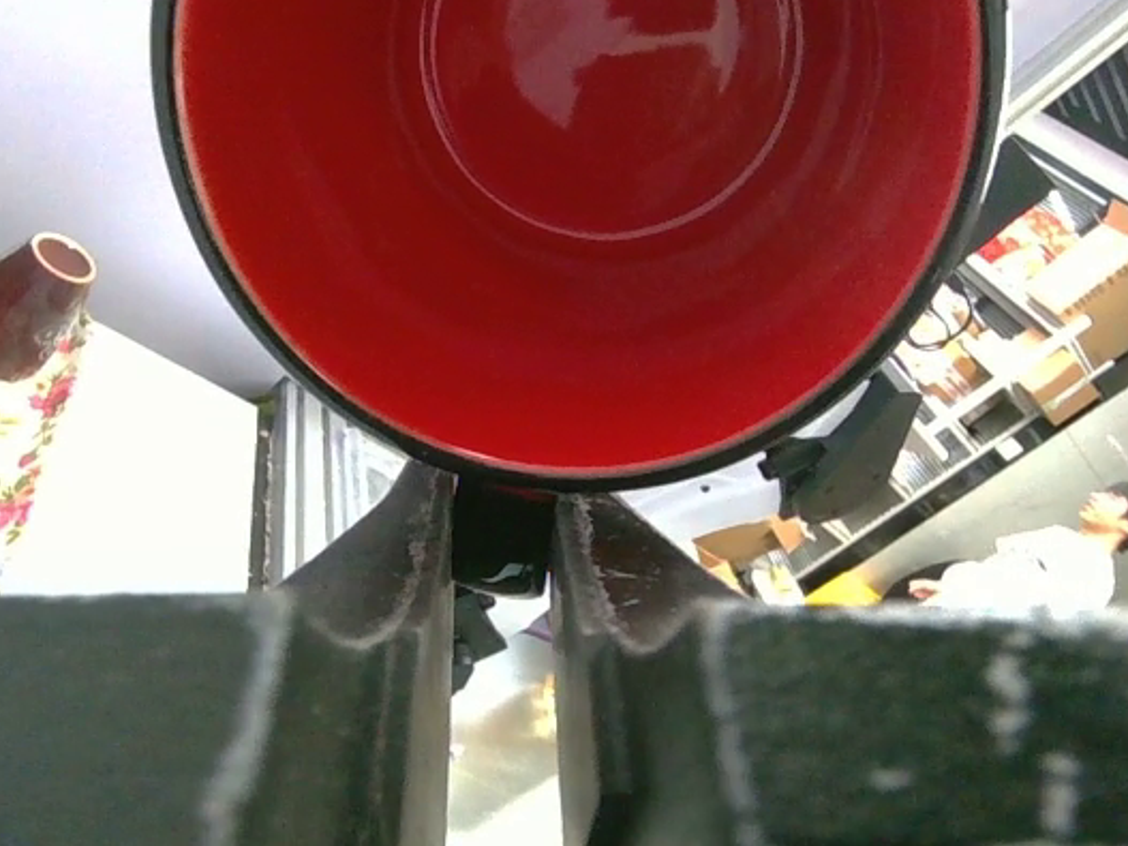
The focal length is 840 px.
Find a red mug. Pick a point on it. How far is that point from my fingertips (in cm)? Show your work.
Where the fingertips would meet: pixel (510, 446), depth: about 14.9 cm
Red mug: pixel (578, 138), depth: about 14.3 cm
Forward = object depth - fingertip depth = 14.3 - 14.9 = -0.6 cm
Right of the fingertips: about 1.2 cm
Down from the fingertips: about -5.3 cm
Total distance = sqrt(forward^2 + right^2 + down^2) = sqrt((-0.6)^2 + 1.2^2 + (-5.3)^2) = 5.5 cm
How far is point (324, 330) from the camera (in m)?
0.116
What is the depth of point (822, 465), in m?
0.488
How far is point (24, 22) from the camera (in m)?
0.561
